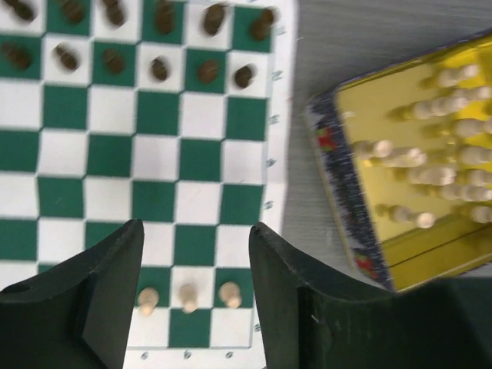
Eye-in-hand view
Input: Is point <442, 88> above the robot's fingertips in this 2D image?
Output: Yes.
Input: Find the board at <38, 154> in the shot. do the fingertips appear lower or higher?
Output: The fingertips are lower in the shot.
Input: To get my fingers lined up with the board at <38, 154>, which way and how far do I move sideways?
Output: My estimate is 12.7 cm left.
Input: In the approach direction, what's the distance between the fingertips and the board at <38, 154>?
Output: About 10.9 cm.
